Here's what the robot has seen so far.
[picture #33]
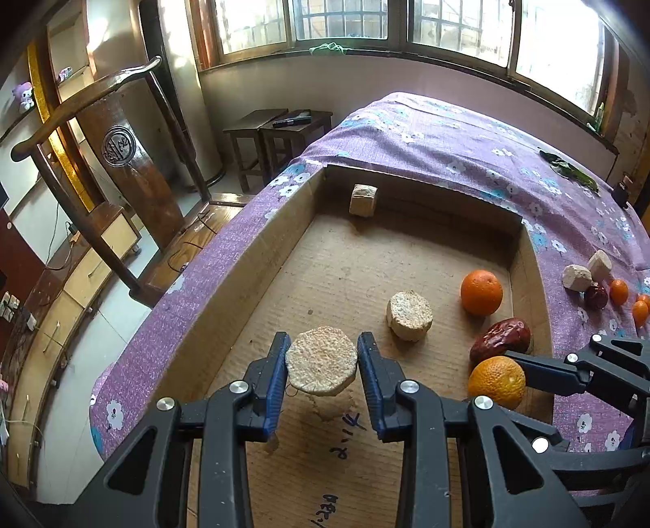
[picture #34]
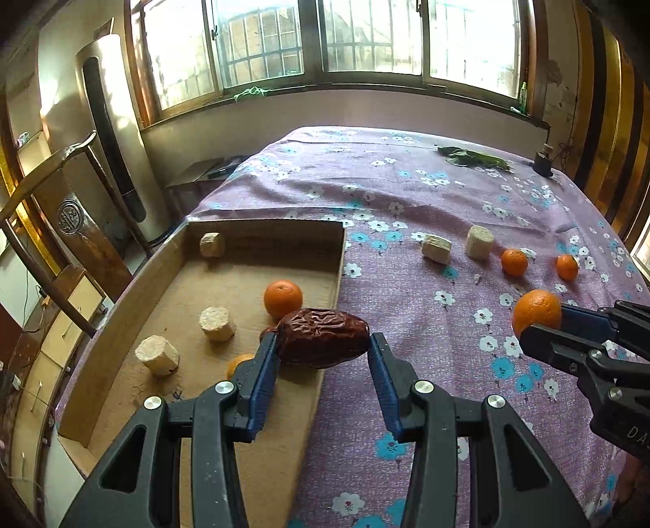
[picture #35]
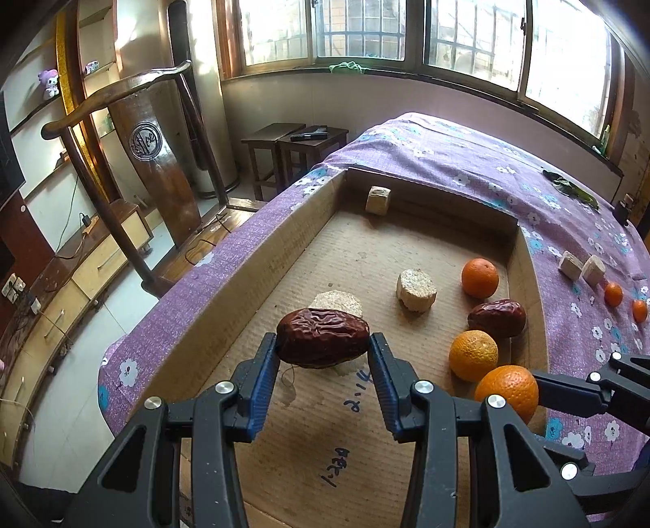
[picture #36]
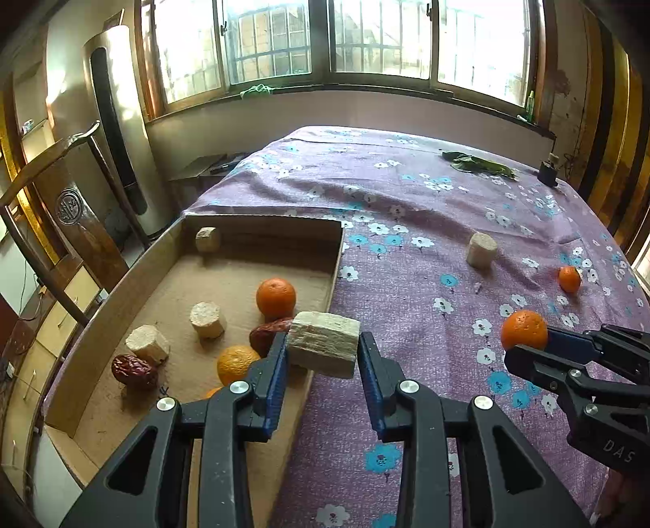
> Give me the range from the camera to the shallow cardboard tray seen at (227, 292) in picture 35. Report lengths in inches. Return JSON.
{"estimate_in": 5.9}
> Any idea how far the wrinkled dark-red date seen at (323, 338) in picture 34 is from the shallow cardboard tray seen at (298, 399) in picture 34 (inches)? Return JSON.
{"estimate_in": 3.6}
